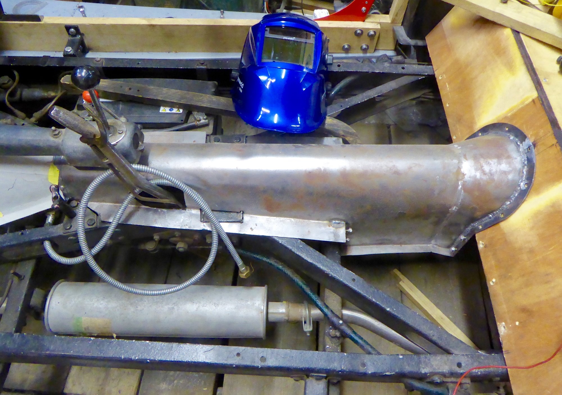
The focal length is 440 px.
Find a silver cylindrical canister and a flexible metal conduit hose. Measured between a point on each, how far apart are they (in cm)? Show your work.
Silver cylindrical canister: at (158, 311), depth ≈ 108.9 cm
Flexible metal conduit hose: at (115, 220), depth ≈ 101.7 cm
Difference in the image plane ≈ 24.2 cm
Depth difference = 108.9 − 101.7 = 7.2 cm
Distance = √(difference in the image plane² + depth difference²) = √(24.2² + 7.2²) = 25.2 cm
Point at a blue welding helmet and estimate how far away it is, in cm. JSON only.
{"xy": [282, 75], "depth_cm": 117.6}
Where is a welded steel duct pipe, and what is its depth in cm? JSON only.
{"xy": [340, 191], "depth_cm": 106.3}
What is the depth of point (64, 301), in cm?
110.0
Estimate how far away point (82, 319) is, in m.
1.092
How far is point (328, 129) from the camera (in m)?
1.288
